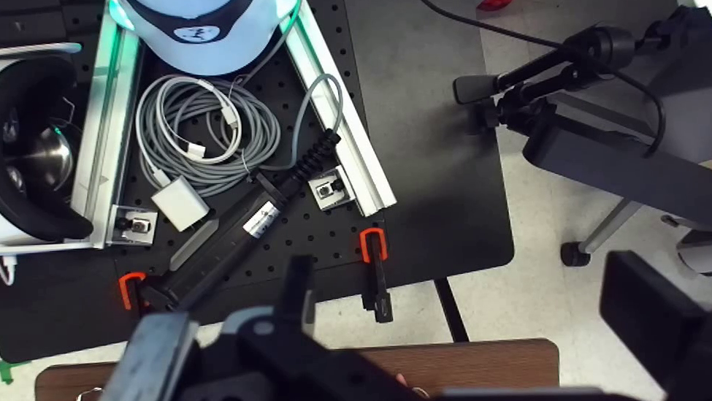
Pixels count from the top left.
Of pixel (x=488, y=283) and pixel (x=309, y=142), the shallower in depth is pixel (x=309, y=142).
The distance from the camera to pixel (x=300, y=51) is 23.4in.
As for pixel (x=658, y=356) and pixel (x=76, y=372), the farther away is pixel (x=76, y=372).
